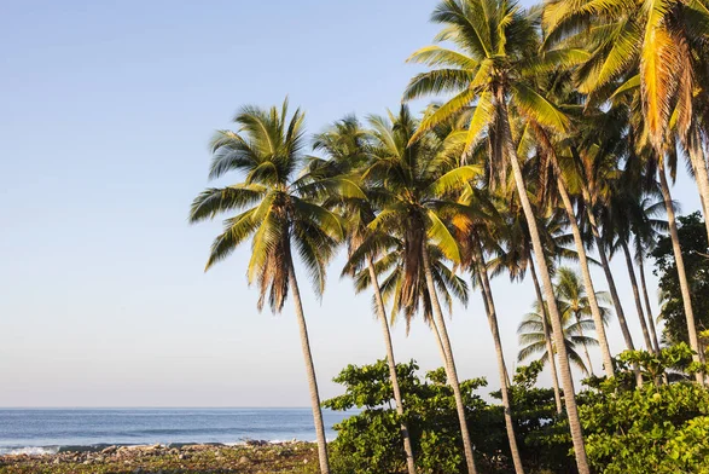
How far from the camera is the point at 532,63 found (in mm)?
15490

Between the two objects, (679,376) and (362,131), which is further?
(679,376)

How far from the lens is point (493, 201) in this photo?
1078 inches

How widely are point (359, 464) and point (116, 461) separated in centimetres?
1880

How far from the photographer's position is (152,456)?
3350 cm

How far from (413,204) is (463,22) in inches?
226

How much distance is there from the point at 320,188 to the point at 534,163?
8.49 meters

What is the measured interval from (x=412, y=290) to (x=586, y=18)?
926cm

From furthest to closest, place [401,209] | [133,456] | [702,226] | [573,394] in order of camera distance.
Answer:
[133,456]
[702,226]
[401,209]
[573,394]

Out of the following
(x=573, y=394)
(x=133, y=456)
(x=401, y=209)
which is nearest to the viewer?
(x=573, y=394)

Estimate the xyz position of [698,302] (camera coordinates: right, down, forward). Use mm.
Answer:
(15573, 2977, 27984)

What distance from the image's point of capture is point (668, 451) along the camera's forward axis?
11.8m

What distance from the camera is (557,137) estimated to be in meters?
20.0

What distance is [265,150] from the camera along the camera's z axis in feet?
60.3

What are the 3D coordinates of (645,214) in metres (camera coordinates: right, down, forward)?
(14.53, -1.12, 30.87)

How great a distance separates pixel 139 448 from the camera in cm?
4133

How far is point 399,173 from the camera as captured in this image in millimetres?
19270

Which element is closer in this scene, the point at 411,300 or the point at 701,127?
the point at 701,127

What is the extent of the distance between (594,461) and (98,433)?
7391cm

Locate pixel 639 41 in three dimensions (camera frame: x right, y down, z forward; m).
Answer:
(6.85, -4.69, 14.86)

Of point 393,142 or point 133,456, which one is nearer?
point 393,142

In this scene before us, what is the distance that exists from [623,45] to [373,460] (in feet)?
43.4

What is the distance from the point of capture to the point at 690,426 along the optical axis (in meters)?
11.4
